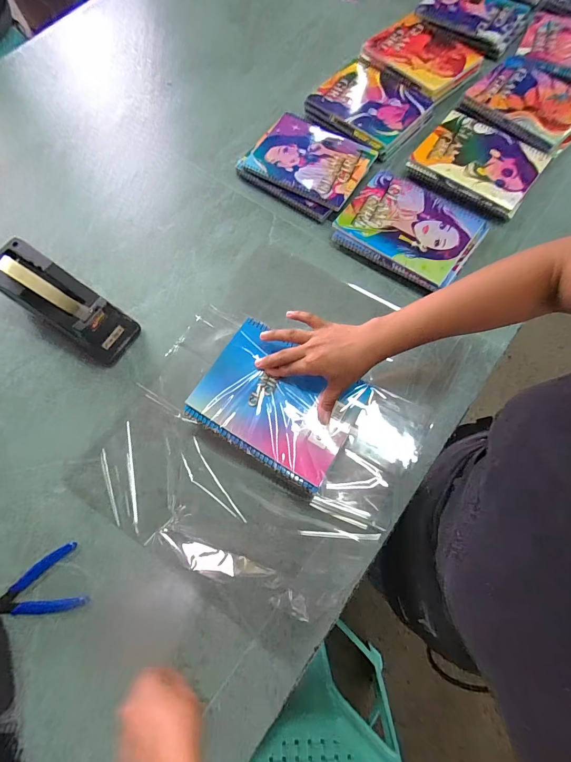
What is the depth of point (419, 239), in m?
0.569
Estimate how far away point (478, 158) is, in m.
0.617
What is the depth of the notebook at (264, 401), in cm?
46.4
